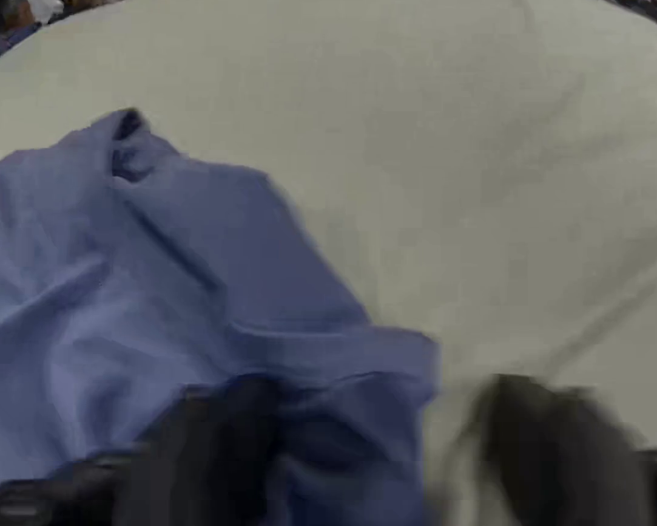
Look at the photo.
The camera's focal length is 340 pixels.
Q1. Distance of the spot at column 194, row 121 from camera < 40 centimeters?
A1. Yes

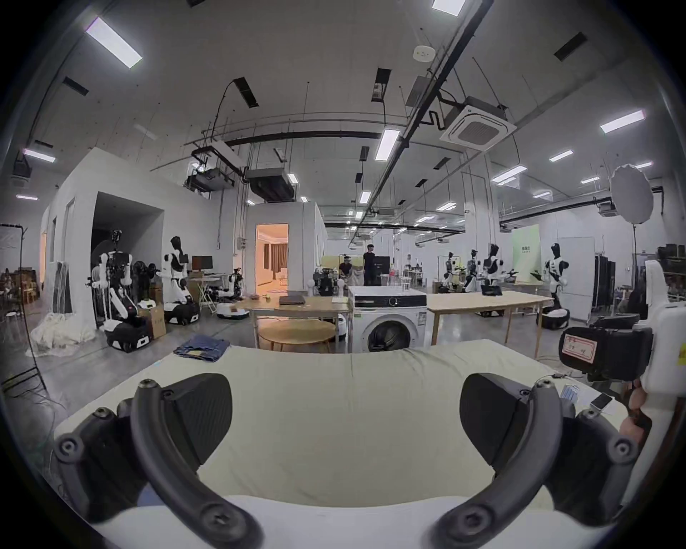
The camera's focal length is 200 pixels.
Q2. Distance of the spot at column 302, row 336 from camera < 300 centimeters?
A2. Yes

